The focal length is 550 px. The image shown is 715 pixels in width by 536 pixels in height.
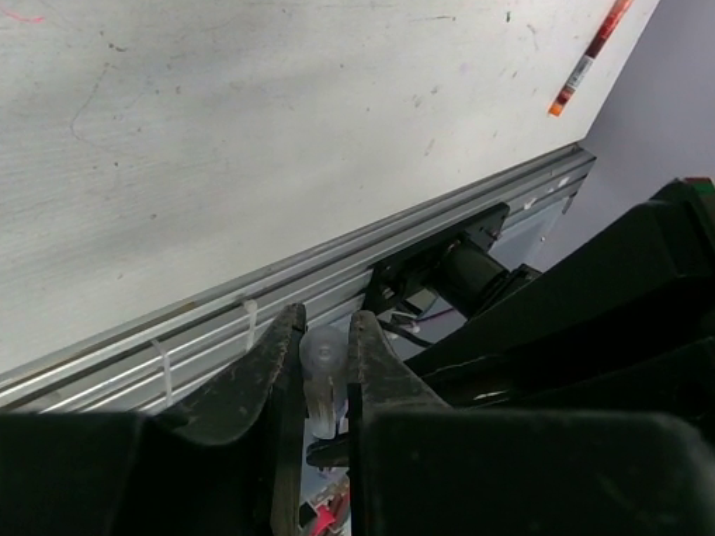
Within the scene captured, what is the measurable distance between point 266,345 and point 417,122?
0.30 meters

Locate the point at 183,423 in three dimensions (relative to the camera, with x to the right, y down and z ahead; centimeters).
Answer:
(-2.2, 2.0, 6.9)

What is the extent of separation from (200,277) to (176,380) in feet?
0.32

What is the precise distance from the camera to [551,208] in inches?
28.60

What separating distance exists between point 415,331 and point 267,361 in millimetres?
513

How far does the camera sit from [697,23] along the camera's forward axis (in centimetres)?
56.4

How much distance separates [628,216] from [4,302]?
248mm

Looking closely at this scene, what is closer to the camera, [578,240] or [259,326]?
[259,326]

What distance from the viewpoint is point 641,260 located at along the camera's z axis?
0.12m

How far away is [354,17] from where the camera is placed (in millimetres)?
277

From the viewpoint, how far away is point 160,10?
0.678 feet

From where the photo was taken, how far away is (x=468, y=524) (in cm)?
3.0

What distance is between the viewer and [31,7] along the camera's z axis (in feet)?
0.58

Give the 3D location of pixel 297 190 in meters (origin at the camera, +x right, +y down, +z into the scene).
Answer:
(-0.037, -0.047, 0.335)

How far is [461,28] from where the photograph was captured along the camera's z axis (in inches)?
13.59

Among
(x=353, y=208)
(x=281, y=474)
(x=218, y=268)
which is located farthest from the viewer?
(x=353, y=208)

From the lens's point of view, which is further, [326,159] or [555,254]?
[555,254]

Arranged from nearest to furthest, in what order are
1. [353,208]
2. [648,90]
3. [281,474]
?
[281,474] → [353,208] → [648,90]

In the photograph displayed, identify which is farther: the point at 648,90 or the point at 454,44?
the point at 648,90

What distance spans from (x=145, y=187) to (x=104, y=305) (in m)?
0.07

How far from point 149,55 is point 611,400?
0.20m

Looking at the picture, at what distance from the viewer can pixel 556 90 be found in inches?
19.87

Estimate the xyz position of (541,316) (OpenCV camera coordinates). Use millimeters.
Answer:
(47, 12, 143)
